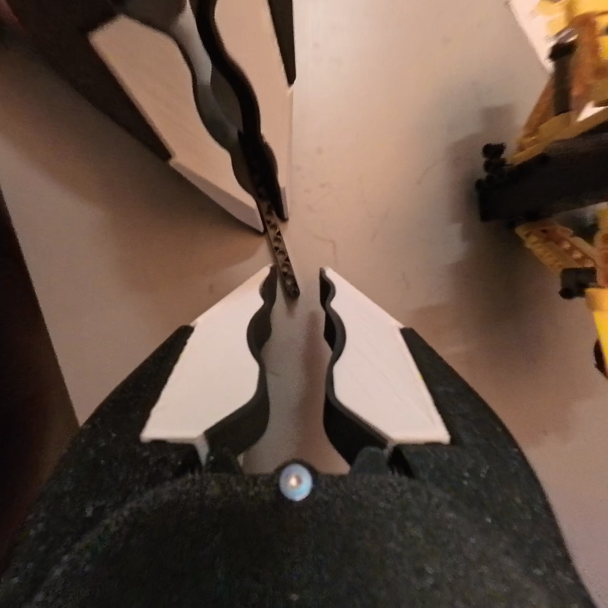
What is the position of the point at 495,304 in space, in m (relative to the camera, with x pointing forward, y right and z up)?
(0.190, 0.125, 0.000)

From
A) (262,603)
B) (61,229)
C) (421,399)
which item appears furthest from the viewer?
(61,229)

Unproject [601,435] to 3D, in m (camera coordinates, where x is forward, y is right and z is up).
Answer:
(0.200, 0.201, -0.089)

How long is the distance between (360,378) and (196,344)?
49 mm

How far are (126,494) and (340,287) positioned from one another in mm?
88

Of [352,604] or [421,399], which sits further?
[421,399]

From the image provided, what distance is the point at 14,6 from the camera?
78mm

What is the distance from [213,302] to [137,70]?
0.114 m

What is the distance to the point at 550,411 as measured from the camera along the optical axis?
0.647ft

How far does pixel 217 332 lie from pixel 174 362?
16 millimetres

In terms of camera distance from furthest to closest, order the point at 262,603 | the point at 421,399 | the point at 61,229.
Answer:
the point at 61,229
the point at 421,399
the point at 262,603

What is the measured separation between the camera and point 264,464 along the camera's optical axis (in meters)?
0.189

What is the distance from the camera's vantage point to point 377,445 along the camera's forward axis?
0.066 meters

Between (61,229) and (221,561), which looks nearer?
(221,561)

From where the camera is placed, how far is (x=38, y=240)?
170mm

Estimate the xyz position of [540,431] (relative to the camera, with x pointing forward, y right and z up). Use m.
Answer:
(0.198, 0.158, -0.085)

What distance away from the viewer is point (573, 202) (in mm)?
150

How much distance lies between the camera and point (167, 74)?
10.3cm

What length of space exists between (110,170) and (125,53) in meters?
0.094

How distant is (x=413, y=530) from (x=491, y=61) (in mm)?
249

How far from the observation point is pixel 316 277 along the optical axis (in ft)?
0.599

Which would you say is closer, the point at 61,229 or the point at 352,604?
the point at 352,604

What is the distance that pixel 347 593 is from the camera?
4.1cm
